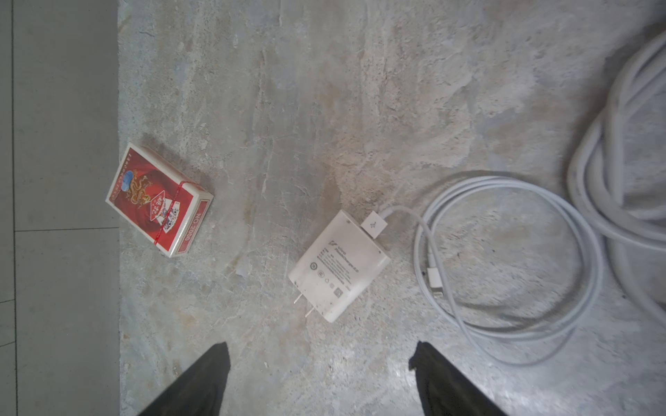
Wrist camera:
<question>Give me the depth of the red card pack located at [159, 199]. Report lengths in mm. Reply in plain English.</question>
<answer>The z-distance from the camera to the red card pack located at [159, 199] is 198 millimetres.</answer>
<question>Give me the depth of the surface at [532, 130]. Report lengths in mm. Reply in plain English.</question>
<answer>The z-distance from the camera to the surface at [532, 130] is 145 millimetres.</answer>
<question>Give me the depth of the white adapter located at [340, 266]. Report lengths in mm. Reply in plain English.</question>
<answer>The z-distance from the camera to the white adapter located at [340, 266] is 154 millimetres.</answer>
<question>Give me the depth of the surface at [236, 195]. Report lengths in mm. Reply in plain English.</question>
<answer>The z-distance from the camera to the surface at [236, 195] is 200 millimetres.</answer>
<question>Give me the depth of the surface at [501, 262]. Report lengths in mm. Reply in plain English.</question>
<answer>The z-distance from the camera to the surface at [501, 262] is 151 millimetres.</answer>
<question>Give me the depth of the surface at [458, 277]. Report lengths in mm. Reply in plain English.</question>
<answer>The z-distance from the camera to the surface at [458, 277] is 158 millimetres.</answer>
